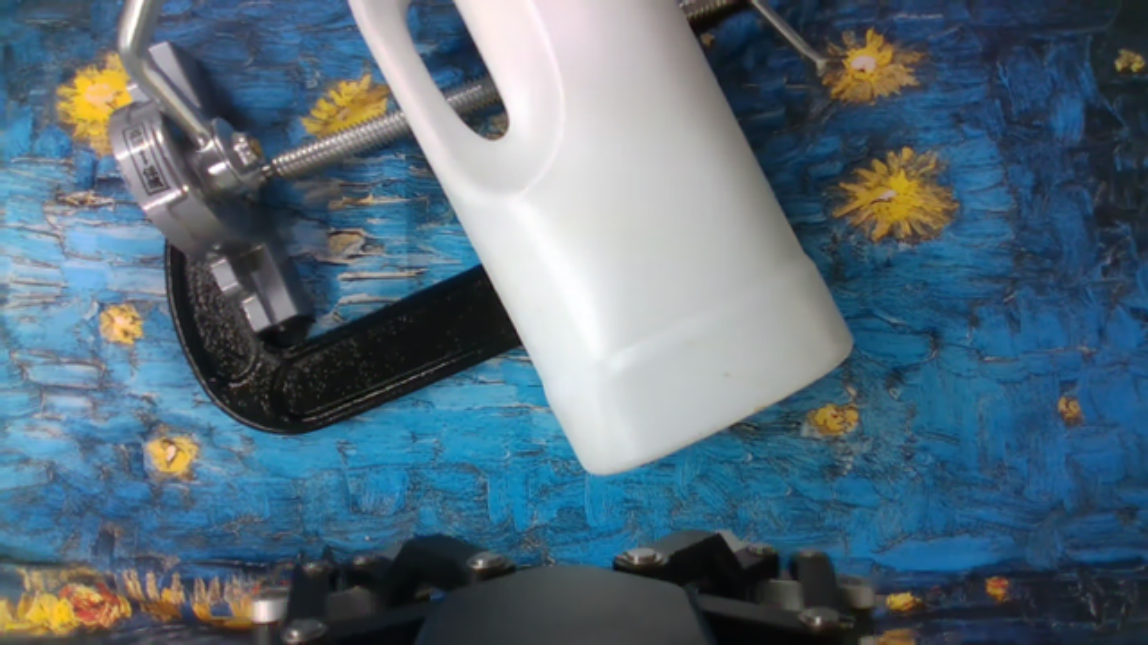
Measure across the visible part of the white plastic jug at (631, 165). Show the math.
Actual span ≈ 11.9 cm
Opposite edges: (474, 246), (733, 114)
Span in the image = sqrt((733 - 474)^2 + (246 - 114)^2) = 291 px
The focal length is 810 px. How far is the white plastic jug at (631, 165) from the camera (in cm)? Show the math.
Distance = focal length * actual span / span in the image = 810 * 11.9 / 291 = 33.1 cm
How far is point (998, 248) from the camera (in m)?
0.42
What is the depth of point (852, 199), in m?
0.42
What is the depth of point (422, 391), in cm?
41.9
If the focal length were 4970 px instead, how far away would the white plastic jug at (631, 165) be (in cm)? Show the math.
Distance = focal length * actual span / span in the image = 4970 * 11.9 / 291 = 203.2 cm
